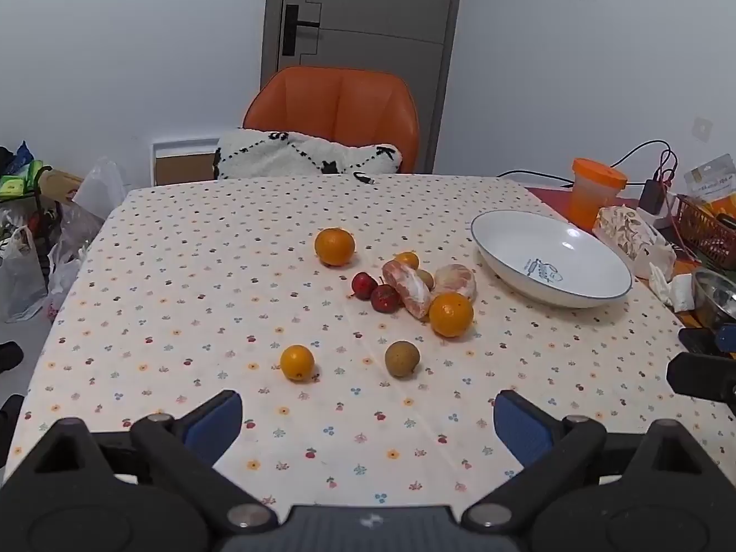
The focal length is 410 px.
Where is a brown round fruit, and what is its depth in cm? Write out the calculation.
Position in the image: (402, 358)
Opposite edges: (402, 340), (402, 379)
Apparent span = 379 - 340 = 39 px
True span: about 2.9 cm
Distance from the camera = focal length * true span / apparent span = 410 * 2.9 / 39 = 30.5 cm
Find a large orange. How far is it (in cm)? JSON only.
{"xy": [450, 314], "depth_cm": 34.1}
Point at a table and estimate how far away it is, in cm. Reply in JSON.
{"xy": [164, 238], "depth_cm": 44.8}
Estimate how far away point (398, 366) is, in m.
0.302
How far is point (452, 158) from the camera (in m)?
1.854
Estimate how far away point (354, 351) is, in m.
0.329
